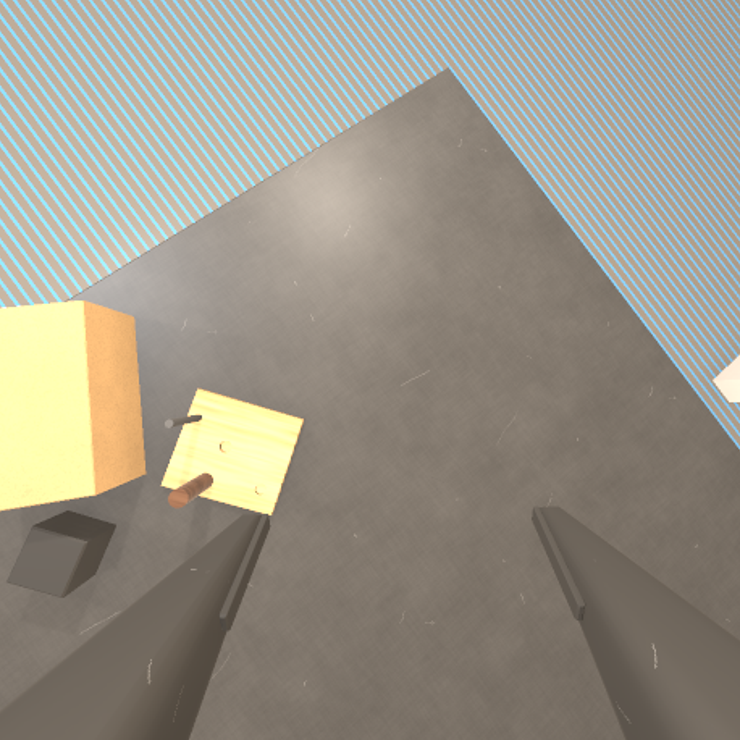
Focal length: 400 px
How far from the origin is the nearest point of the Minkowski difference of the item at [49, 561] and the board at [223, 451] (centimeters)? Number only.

4.8

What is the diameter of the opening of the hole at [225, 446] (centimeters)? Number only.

1.1

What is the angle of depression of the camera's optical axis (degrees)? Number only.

86

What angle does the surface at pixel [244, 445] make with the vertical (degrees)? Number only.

90

